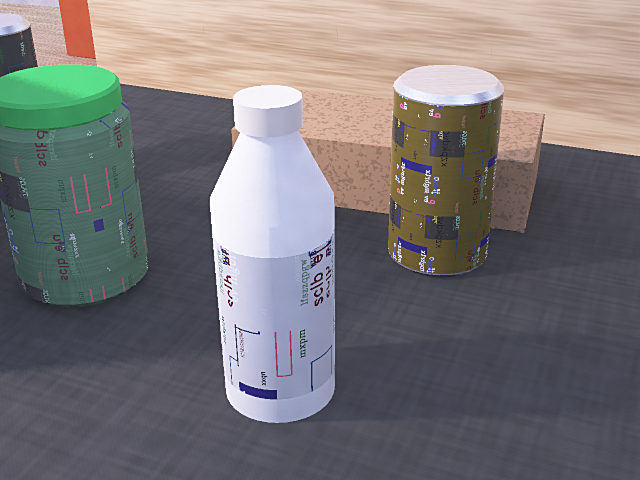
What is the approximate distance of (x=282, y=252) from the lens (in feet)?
1.195

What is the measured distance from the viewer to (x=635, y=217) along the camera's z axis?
1.964ft

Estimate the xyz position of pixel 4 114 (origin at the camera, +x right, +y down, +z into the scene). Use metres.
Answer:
(-0.170, -0.068, 0.445)

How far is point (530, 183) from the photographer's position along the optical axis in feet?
1.843

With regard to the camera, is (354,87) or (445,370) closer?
(445,370)

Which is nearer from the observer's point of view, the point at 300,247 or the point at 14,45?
the point at 300,247

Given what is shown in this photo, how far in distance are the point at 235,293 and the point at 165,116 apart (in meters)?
0.447

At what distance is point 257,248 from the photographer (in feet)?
1.191

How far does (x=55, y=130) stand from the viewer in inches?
17.63

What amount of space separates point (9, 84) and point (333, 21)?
1.393 ft

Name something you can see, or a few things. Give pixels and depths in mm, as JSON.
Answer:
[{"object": "bottle", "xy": [274, 263], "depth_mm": 366}, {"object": "jar", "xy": [70, 185], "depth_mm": 460}]

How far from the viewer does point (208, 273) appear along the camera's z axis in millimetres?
537

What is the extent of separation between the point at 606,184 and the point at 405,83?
240 millimetres

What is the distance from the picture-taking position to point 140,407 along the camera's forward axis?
42.3 cm

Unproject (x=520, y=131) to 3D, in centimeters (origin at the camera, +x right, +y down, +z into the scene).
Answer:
(14.6, -7.9, 60.1)

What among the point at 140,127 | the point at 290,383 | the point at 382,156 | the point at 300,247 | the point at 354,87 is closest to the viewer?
the point at 300,247

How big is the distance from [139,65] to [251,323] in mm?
634

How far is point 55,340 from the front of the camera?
474mm
